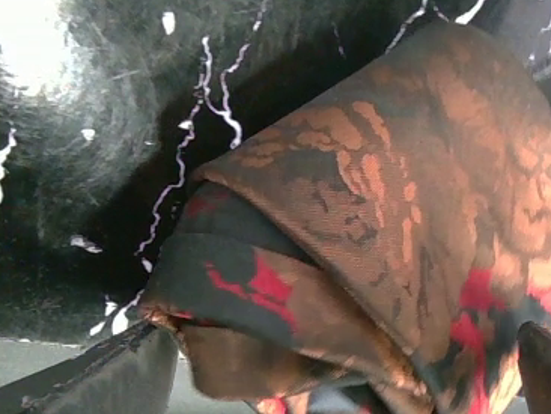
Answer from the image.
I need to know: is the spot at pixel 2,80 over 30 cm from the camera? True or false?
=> false
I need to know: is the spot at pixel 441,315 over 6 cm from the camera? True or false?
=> true
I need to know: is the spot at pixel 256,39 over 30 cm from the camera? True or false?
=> false
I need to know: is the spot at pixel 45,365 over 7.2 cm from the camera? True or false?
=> true
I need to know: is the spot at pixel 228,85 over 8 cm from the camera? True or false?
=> true
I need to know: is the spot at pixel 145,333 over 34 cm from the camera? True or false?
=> false
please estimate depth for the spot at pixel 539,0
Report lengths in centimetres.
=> Roughly 19.2 cm from the viewpoint.
